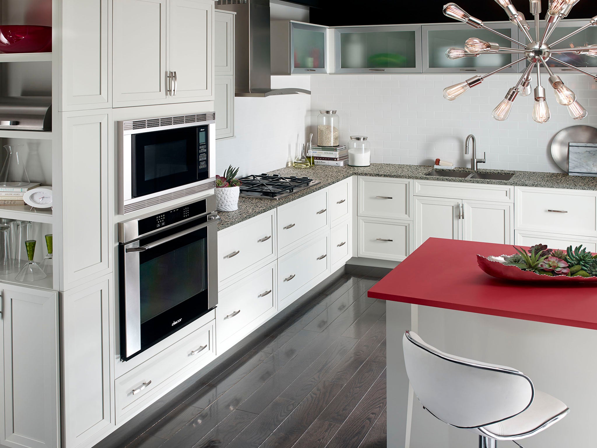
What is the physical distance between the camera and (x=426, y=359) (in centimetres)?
194

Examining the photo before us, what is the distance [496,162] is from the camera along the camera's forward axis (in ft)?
18.2

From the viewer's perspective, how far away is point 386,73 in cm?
546

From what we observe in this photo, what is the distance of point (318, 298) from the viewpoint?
5.00m

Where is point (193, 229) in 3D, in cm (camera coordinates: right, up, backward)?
(-55, -3, -317)

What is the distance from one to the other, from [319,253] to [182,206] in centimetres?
206

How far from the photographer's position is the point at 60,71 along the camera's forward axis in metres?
2.31

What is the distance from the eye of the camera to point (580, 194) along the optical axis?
4688 mm

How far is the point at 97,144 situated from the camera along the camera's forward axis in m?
2.54

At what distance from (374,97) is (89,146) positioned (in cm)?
385

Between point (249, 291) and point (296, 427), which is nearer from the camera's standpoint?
point (296, 427)

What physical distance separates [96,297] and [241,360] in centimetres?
142

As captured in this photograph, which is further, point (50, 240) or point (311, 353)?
point (311, 353)

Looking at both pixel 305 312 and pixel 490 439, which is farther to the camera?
pixel 305 312

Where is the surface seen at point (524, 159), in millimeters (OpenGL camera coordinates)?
(2041, 579, -5426)

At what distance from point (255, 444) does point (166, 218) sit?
118cm

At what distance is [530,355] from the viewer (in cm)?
245

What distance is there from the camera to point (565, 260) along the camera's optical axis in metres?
2.58

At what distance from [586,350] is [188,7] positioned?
2.41 metres

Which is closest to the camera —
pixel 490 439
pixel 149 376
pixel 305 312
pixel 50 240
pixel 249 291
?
pixel 490 439

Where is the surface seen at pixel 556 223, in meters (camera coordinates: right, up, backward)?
(2.06, 0.01, -4.80)

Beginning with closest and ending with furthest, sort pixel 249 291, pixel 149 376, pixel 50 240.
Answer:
pixel 50 240
pixel 149 376
pixel 249 291

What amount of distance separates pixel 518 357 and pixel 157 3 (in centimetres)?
224
